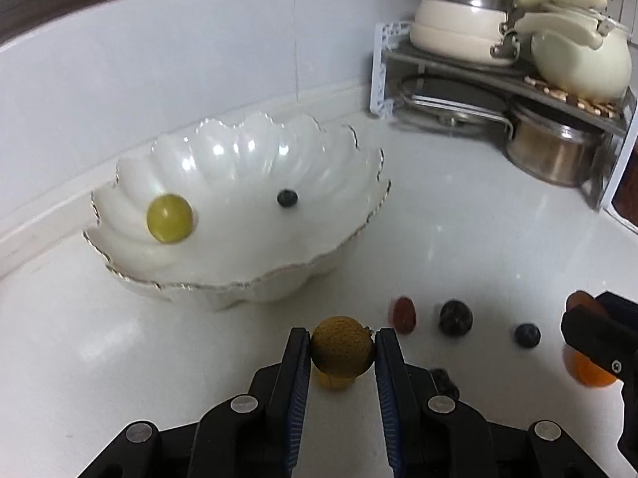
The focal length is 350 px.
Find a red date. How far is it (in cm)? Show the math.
Pixel: (404, 313)
Opposite edges: (402, 296), (402, 334)
Span in the image = 334 - 296 = 38 px
Physical span ~ 3.0 cm
Depth = focal length * physical span / span in the image = 350 * 3.0 / 38 = 27.6 cm
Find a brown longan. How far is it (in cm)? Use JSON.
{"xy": [342, 344], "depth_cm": 11.2}
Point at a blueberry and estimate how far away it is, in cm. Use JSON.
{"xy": [287, 198], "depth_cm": 35.6}
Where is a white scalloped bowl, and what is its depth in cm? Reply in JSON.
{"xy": [323, 181], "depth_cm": 37.4}
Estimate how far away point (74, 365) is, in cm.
21.8
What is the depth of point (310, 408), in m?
0.21
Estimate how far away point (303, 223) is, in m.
0.34
